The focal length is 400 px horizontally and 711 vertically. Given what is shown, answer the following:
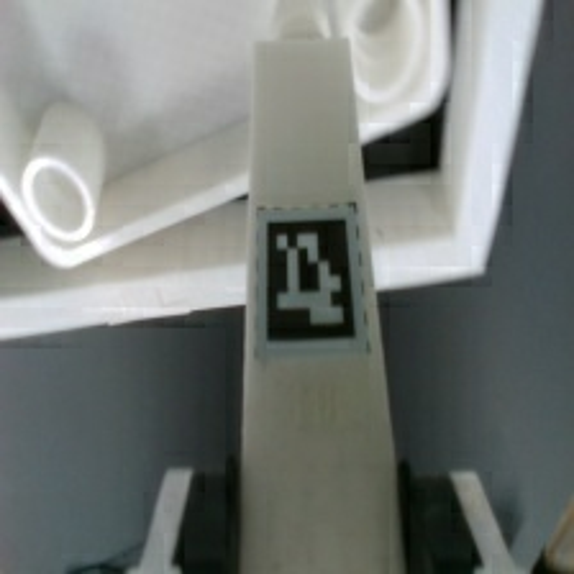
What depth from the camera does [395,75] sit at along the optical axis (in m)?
0.200

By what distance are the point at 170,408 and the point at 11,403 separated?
5.18 inches

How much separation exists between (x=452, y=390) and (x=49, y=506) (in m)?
0.409

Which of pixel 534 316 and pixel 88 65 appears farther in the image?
pixel 534 316

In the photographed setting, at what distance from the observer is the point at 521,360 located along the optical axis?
32.0cm

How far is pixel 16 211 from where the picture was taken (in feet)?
0.665

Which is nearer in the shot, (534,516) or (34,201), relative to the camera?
(34,201)

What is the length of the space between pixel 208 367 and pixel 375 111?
183mm

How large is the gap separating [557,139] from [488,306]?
83 mm

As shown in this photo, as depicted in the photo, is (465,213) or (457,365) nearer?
(465,213)

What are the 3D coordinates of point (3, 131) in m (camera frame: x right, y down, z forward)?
(-0.140, -0.041, 0.197)

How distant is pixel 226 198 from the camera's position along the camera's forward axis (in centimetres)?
21.9

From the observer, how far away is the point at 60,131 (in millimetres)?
199

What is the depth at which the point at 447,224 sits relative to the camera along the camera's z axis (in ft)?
0.722

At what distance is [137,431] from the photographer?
363 millimetres

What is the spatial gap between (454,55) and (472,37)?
0.079 ft

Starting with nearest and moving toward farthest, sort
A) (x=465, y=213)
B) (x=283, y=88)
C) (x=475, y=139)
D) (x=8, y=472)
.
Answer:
(x=283, y=88), (x=475, y=139), (x=465, y=213), (x=8, y=472)

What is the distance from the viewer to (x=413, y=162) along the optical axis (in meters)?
0.231

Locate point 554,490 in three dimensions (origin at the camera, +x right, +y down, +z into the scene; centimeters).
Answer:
(27.7, 12.3, 42.6)

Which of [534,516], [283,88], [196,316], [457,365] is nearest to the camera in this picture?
[283,88]

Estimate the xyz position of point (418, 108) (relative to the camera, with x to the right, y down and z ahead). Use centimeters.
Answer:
(6.1, -4.7, 19.5)

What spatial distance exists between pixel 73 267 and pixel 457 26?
8.62 inches

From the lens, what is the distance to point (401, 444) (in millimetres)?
377
